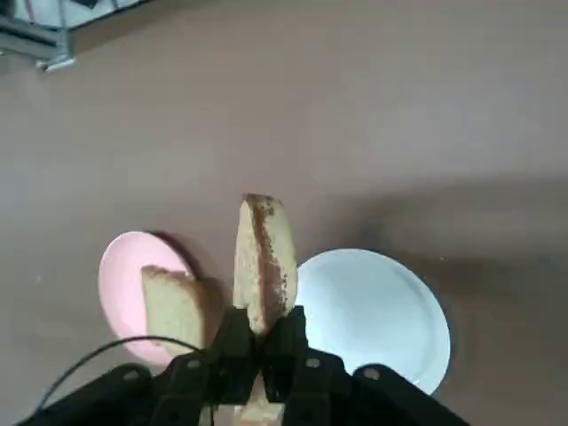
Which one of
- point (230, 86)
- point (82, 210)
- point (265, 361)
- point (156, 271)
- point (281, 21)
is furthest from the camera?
point (82, 210)

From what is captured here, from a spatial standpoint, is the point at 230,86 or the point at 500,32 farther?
the point at 230,86

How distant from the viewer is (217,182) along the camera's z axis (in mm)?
442

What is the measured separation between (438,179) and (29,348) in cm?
86.0

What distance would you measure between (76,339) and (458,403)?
25.42 inches

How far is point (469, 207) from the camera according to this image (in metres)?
0.32

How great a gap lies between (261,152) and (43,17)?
42.2 cm

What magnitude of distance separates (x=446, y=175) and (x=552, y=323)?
160 mm

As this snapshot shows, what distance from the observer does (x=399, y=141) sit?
33.7cm

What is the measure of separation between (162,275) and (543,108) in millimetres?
456

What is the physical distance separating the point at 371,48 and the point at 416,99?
0.225 ft

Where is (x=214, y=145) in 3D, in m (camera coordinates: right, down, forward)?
(-0.092, -0.091, 0.436)

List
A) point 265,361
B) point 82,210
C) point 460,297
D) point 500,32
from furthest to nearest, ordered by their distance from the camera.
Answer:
1. point 82,210
2. point 460,297
3. point 500,32
4. point 265,361

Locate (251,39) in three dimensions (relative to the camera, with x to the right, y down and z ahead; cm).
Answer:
(-4.0, -20.3, 39.2)

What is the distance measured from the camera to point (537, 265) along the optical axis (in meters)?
0.30

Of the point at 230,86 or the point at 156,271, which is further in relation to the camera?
the point at 156,271

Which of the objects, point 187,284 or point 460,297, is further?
point 187,284

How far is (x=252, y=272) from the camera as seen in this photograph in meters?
0.13

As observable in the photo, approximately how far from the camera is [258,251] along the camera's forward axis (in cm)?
13.1

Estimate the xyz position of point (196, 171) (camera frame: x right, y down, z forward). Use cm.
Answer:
(-12.0, -6.0, 45.6)

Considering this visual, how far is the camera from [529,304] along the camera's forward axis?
0.31m

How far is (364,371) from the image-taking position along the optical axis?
0.10 m

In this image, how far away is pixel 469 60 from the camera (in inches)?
11.85
